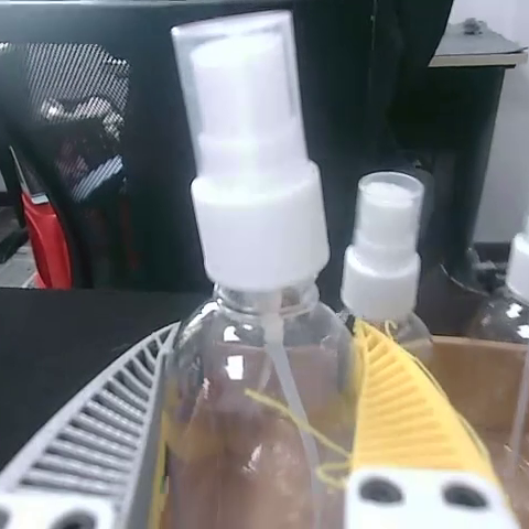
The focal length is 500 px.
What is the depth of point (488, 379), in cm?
18.3
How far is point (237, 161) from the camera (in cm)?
8.6
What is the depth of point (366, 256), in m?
0.14
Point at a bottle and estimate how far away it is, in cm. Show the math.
Position in the image: (380, 265)
Endpoints: (343, 271), (419, 266)
Apparent size = √((419 - 343)² + (271 - 266)²) = 76 px
Actual size ≈ 2.2 cm
Depth = focal length · actual size / apparent size = 500 · 2.2 / 76 = 14.5 cm
